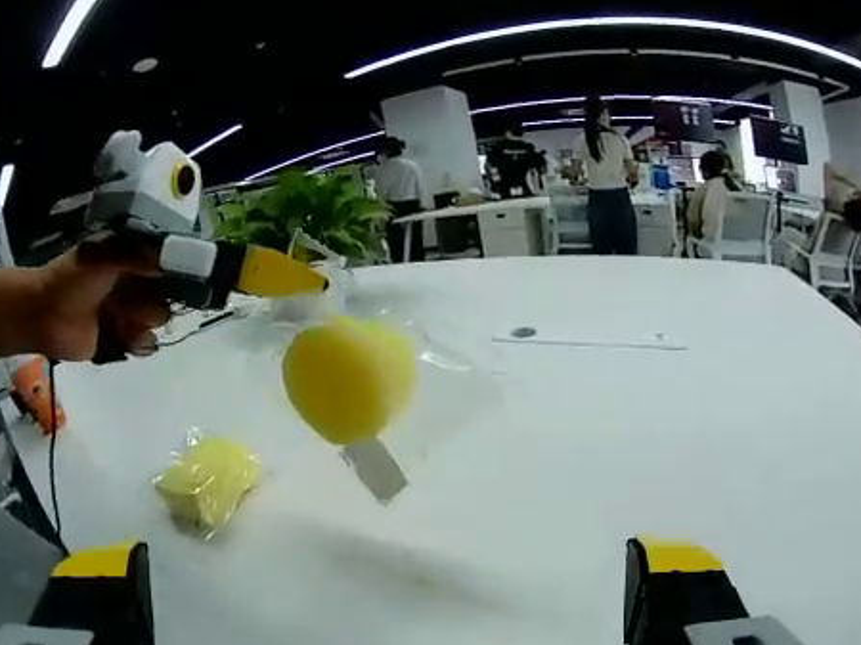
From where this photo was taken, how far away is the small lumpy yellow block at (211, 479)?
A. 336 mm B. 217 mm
A
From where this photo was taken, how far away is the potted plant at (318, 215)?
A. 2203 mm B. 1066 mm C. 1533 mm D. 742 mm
D
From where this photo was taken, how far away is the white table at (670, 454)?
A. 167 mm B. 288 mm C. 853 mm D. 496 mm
B
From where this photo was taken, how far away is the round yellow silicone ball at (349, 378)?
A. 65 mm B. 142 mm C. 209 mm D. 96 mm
C
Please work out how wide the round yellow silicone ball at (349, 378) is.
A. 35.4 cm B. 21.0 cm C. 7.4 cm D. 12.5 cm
C
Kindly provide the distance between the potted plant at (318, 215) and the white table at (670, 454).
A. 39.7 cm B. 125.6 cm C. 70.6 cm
C
